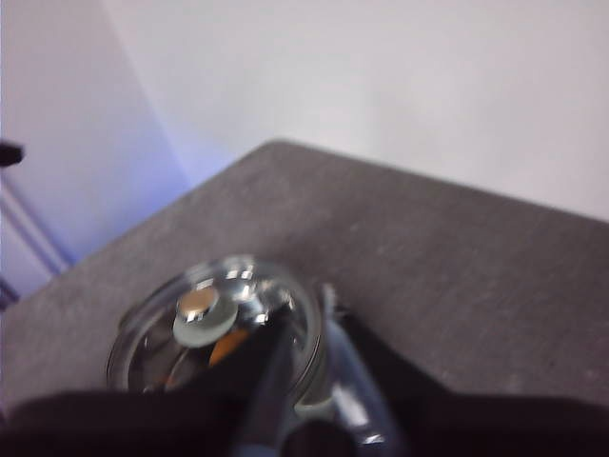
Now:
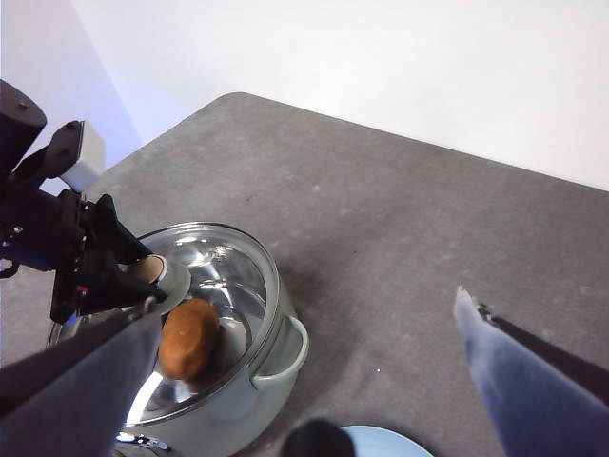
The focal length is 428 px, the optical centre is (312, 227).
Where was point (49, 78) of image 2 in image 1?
[110, 127]
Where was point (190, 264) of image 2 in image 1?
[238, 297]
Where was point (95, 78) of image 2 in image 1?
[150, 127]
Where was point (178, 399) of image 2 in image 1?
hidden
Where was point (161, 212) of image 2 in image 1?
[208, 249]
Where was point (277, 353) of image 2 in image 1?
[319, 384]
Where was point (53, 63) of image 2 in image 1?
[114, 114]
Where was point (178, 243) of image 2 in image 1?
[226, 277]
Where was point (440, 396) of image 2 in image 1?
hidden
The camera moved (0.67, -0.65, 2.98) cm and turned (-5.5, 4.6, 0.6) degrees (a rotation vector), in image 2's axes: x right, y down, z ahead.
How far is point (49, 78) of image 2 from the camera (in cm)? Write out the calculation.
In image 1: (110, 127)
Lens distortion: small
Corrected for the turn = (110, 127) rotated by (5.5, -4.6, -0.6) degrees = (58, 80)
Parallax in x = 58 - 49 = 9 px, too small to triangulate
Depth ≈ 114.3 cm
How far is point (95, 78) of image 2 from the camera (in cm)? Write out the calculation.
In image 1: (150, 127)
Lens distortion: small
Corrected for the turn = (150, 127) rotated by (5.5, -4.6, -0.6) degrees = (103, 80)
Parallax in x = 103 - 95 = 8 px, too small to triangulate
Depth ≈ 123.6 cm
